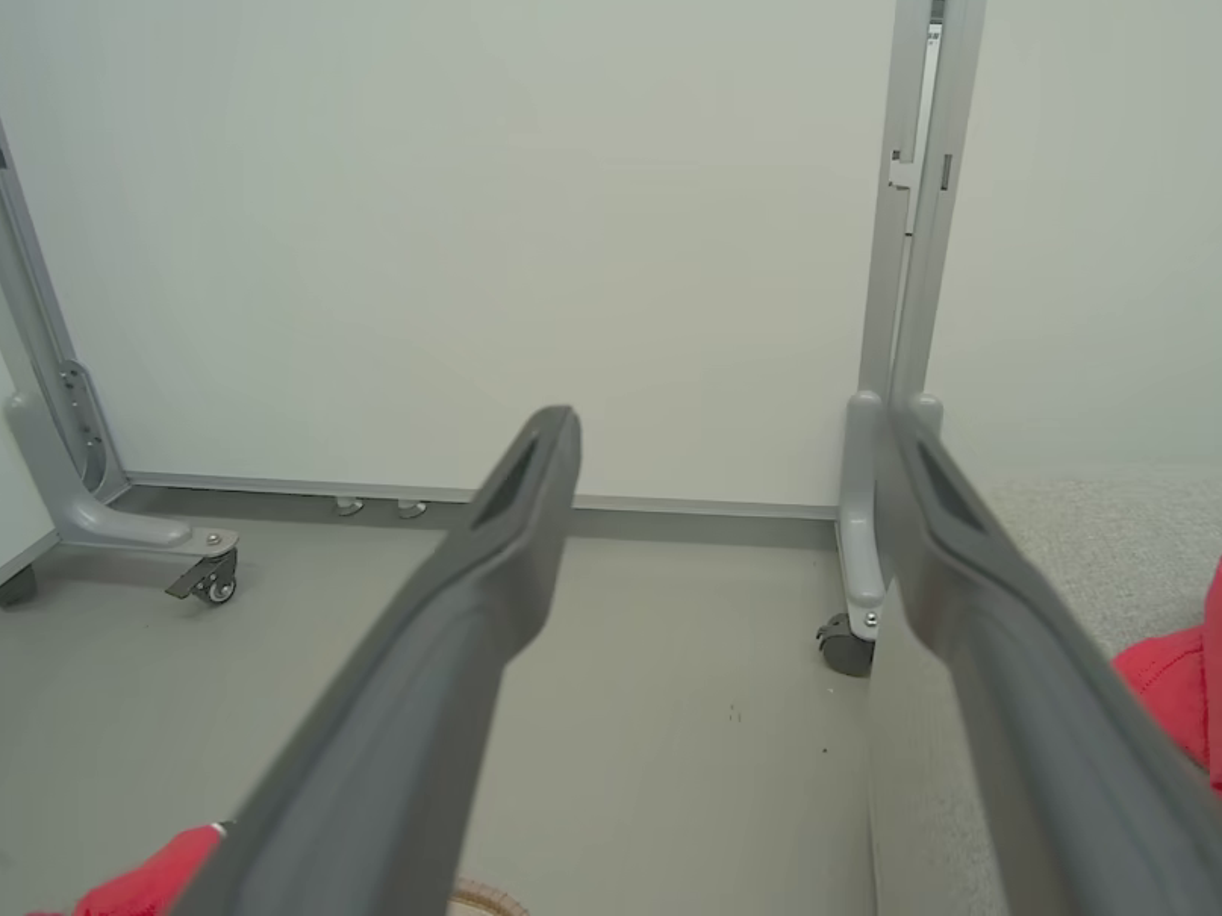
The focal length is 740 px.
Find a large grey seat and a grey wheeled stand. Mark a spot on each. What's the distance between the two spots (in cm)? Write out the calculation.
Large grey seat: at (1121, 532), depth ≈ 40.7 cm
Grey wheeled stand: at (99, 527), depth ≈ 81.7 cm
Gap across the image ≈ 91.8 cm
Depth gap = 81.7 − 40.7 = 41.0 cm
Distance = √(gap across the image² + depth gap²) = √(91.8² + 41.0²) = 100.5 cm
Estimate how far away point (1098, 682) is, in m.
0.065
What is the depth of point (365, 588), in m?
0.868
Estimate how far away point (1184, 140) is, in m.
0.696
